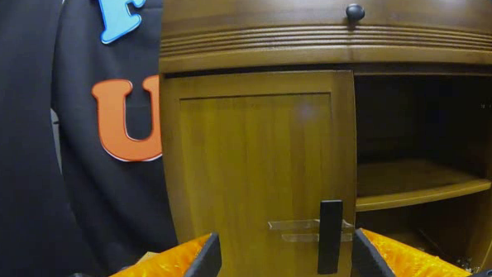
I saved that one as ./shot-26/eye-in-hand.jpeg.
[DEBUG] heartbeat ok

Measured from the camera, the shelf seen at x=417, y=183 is 39.6 centimetres away.
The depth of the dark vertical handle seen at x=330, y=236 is 34.2 centimetres.
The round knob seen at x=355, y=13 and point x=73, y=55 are 99.2 centimetres apart.
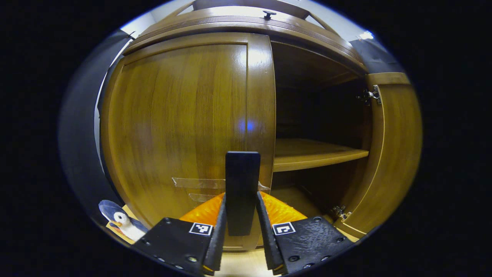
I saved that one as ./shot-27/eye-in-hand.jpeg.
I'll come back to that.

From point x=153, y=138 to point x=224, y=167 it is 10.4 centimetres.
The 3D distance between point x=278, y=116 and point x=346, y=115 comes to 29.6 centimetres.
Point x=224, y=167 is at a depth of 14.6 centimetres.
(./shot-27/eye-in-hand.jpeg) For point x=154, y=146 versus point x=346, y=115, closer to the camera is point x=154, y=146.
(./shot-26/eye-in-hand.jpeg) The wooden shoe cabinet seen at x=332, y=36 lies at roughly 33.0 centimetres from the camera.
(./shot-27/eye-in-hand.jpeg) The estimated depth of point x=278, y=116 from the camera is 51.3 centimetres.
